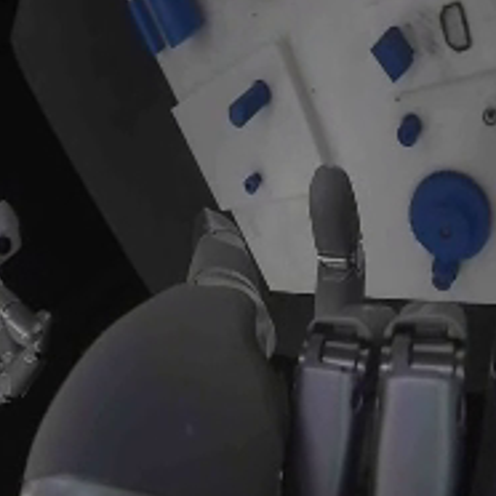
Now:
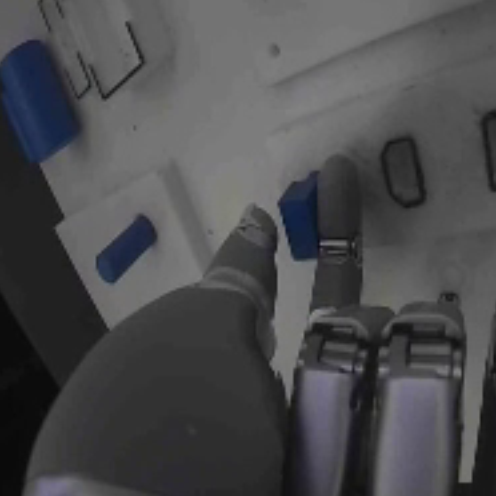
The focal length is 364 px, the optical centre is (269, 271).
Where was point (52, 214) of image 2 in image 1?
[167, 100]
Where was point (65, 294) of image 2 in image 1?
[166, 180]
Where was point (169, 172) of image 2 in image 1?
[284, 43]
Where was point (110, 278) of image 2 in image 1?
[239, 123]
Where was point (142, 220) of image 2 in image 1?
[259, 83]
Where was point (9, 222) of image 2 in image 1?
[113, 123]
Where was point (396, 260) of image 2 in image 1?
[454, 96]
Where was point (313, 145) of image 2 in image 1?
[395, 12]
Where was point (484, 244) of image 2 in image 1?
out of view
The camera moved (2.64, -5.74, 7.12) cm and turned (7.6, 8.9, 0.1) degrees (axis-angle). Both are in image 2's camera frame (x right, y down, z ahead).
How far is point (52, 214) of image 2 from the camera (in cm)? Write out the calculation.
Match in image 1: (167, 100)
Lens distortion: too large to triangulate
Depth by eye ≈ 31.3 cm
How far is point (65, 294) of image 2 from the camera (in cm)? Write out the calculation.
Match in image 1: (166, 180)
Lens distortion: too large to triangulate
Depth by eye ≈ 38.2 cm
